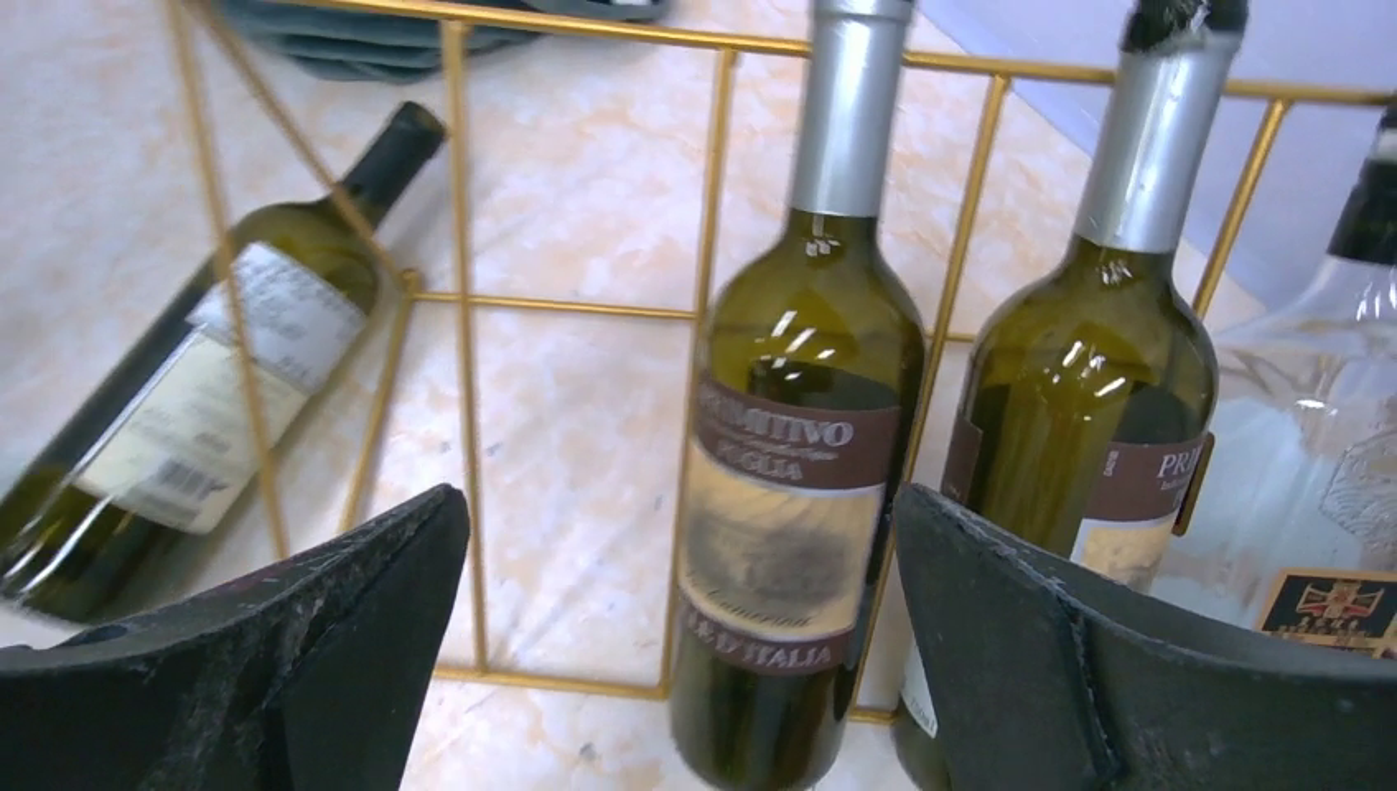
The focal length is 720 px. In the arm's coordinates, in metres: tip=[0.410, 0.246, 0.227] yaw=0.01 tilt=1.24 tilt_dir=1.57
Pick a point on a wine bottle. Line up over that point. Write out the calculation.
Wine bottle: pixel (1079, 432)
Where the gripper would land: (676, 576)
Error right in the picture: about 0.120 m
Error up in the picture: about 0.034 m
Picture right, in the arm's axes = (cos(yaw), sin(yaw)) = (cos(0.01), sin(0.01)) = (1.000, 0.010)
Picture up, in the arm's axes = (-sin(yaw), cos(yaw)) = (-0.010, 1.000)
Move = error right * picture right + error up * picture up = 0.120 * (1.000, 0.010) + 0.034 * (-0.010, 1.000) = (0.120, 0.035) m
Goal = tip + move = (0.410, 0.246) + (0.120, 0.035) = (0.530, 0.281) m
Distance to move = sqrt(0.120^2 + 0.035^2) = 0.125 m
Lined up before the move (within 0.02 m)? 0.125 >= 0.02, so no
